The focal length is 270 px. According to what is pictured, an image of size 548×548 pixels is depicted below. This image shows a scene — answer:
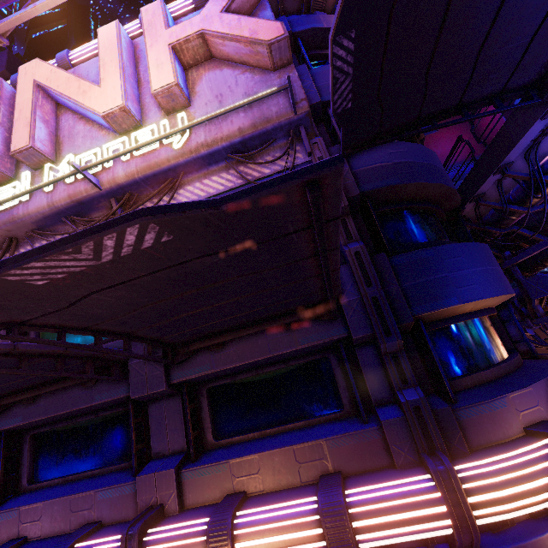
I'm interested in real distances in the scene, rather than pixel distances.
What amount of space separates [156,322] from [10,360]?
2.54 m

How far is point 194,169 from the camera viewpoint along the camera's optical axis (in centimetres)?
699

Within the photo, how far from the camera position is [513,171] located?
7.48 meters

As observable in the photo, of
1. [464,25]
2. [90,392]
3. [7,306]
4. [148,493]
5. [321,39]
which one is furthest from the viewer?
[321,39]

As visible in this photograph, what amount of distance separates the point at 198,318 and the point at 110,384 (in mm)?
3414

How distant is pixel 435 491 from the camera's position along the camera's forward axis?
13.0 ft

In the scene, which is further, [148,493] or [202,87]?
[202,87]

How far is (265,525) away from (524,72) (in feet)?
30.7

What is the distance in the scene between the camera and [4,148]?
24.8ft

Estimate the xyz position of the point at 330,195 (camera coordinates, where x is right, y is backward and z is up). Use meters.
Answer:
(0.46, -2.24, 0.64)

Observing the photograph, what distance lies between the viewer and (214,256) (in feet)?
9.16

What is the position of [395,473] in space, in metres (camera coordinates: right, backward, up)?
(2.00, -4.53, -3.30)

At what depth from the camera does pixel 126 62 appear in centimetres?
724

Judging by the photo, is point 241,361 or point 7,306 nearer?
point 7,306

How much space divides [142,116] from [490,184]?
10273 mm

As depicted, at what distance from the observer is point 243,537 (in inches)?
168

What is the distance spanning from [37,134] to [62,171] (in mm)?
1084

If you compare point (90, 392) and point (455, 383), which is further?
point (90, 392)

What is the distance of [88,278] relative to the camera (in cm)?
253

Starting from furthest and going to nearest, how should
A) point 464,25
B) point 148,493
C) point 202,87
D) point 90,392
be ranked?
point 202,87
point 90,392
point 148,493
point 464,25

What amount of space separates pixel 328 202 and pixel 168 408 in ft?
20.5

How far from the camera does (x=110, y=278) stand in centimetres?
266

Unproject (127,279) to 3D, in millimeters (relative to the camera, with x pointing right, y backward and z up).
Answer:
(-1491, -2781, -56)
